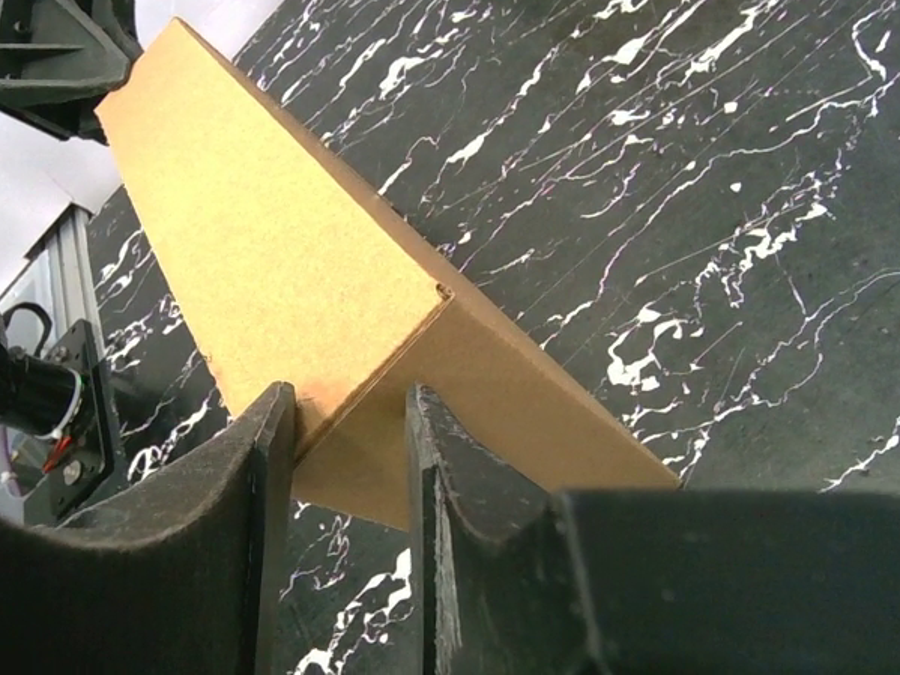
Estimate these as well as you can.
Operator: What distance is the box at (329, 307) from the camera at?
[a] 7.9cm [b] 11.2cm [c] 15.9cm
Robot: [c]
